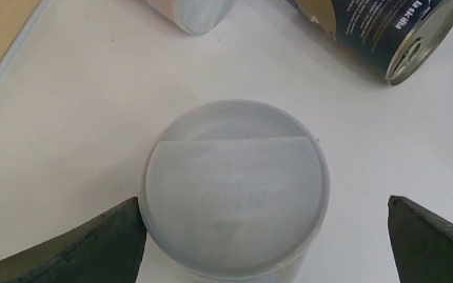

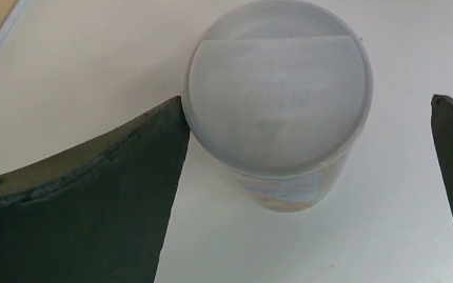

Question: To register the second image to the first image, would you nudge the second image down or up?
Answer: down

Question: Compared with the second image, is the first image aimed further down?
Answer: no

